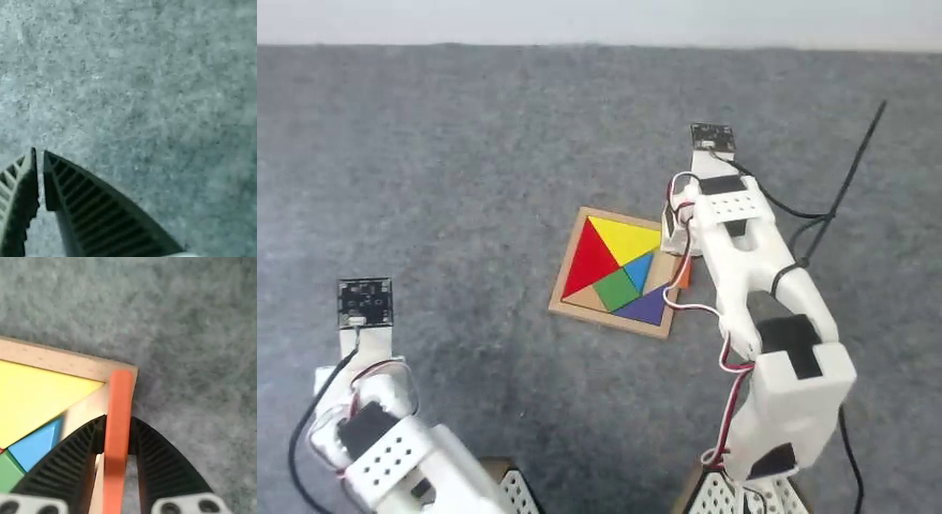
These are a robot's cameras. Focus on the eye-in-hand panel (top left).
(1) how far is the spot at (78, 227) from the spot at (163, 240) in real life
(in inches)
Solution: 0.8 inches.
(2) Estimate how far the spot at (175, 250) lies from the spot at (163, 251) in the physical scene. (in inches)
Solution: 0.1 inches.
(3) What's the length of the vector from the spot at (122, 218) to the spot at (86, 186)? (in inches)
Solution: 0.7 inches.
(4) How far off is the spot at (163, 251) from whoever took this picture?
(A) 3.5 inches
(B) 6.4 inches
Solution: (A) 3.5 inches
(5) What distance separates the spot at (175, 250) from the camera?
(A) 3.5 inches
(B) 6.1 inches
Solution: (A) 3.5 inches
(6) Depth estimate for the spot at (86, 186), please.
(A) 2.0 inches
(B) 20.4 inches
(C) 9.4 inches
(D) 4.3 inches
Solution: (D) 4.3 inches
